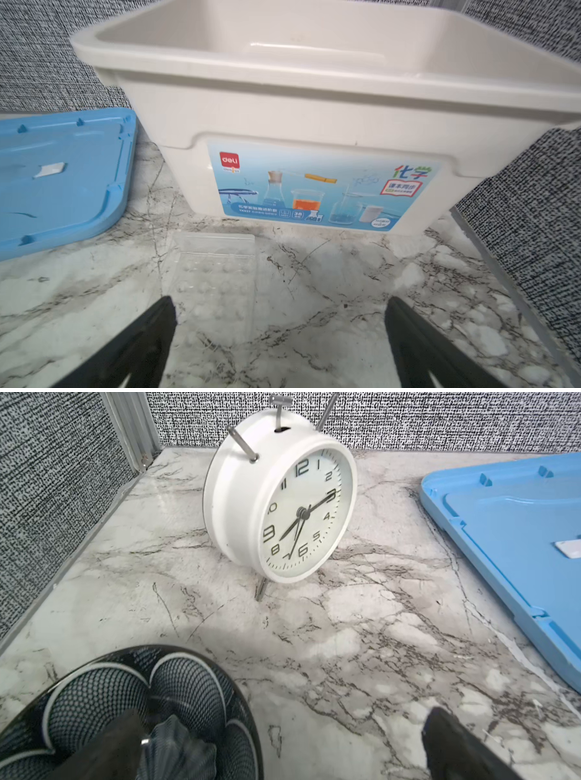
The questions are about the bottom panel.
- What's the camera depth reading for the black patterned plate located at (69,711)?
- 13.6 cm
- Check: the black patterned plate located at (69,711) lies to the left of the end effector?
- yes
